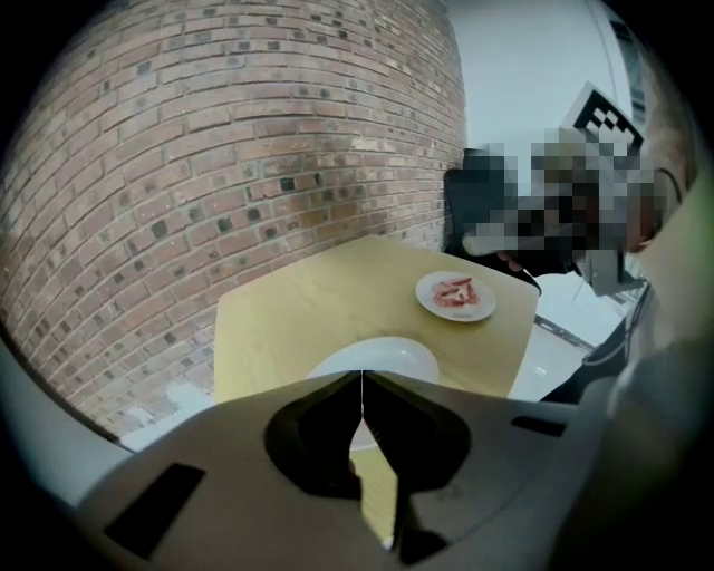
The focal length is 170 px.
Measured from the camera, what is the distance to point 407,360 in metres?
0.21

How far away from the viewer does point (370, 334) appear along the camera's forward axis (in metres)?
0.26

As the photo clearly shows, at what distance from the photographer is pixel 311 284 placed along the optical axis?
1.344ft

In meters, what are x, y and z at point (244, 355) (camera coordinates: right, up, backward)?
(-0.199, -0.119, -0.248)

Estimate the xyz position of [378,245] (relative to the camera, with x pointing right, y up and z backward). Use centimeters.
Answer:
(6.7, 14.3, -56.9)

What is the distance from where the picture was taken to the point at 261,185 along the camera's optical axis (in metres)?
0.39

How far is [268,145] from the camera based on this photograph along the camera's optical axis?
35.1 cm

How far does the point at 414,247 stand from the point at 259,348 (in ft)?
1.66

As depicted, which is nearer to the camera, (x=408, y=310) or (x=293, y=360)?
(x=293, y=360)

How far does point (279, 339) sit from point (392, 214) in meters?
0.71

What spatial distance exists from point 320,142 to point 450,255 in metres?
0.54

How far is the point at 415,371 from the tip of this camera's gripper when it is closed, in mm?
114

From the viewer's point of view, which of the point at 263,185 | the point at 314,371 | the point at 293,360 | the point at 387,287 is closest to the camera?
the point at 314,371

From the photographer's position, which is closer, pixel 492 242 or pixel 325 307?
pixel 492 242

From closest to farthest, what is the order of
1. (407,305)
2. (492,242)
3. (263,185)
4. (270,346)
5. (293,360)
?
(492,242) → (293,360) → (270,346) → (407,305) → (263,185)

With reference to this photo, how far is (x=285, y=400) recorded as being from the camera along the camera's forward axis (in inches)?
2.48

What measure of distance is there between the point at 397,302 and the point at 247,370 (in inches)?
11.31

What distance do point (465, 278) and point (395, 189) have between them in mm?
566

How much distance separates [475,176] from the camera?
0.83 metres

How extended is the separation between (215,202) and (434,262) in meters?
0.61

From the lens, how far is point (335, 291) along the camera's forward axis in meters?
0.37

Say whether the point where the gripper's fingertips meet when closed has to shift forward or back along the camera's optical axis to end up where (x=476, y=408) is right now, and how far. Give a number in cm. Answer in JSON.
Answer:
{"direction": "back", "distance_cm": 6.1}

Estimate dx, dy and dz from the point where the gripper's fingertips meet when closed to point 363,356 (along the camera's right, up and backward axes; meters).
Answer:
(-0.003, -0.042, -0.111)

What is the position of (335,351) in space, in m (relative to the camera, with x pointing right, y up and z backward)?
(-0.036, -0.098, -0.242)

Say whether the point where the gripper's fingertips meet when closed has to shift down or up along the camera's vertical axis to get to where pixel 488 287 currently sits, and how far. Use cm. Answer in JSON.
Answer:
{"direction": "up", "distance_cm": 5.3}

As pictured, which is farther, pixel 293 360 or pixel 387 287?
pixel 387 287

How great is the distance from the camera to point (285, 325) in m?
0.30
